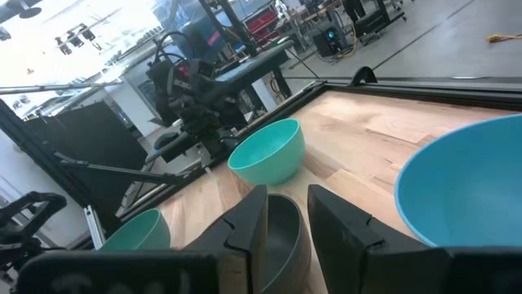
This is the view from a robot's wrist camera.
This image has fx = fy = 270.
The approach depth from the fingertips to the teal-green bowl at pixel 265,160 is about 0.284 m.
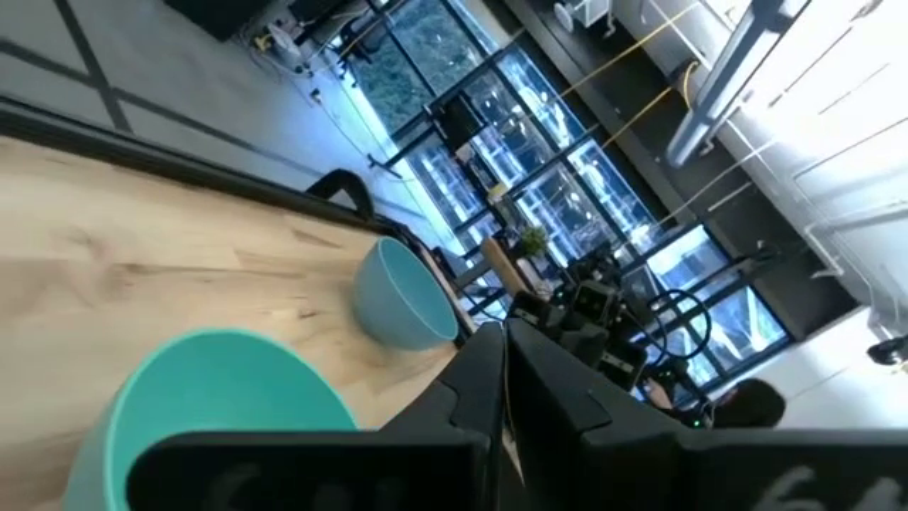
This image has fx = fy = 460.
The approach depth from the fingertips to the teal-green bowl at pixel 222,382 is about 0.118 m.
